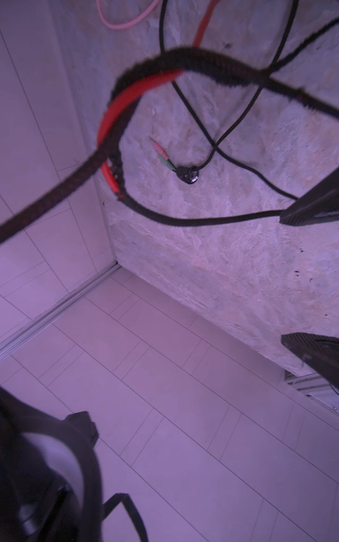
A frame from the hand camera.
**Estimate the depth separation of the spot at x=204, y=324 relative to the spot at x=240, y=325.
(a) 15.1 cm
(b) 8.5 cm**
a

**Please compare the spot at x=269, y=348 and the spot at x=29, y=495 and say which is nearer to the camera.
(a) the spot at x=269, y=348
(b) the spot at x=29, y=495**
b

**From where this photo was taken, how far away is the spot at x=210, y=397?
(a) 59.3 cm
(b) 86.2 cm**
a

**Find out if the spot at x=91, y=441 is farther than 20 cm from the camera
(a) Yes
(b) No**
b

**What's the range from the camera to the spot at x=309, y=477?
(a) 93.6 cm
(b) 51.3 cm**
b

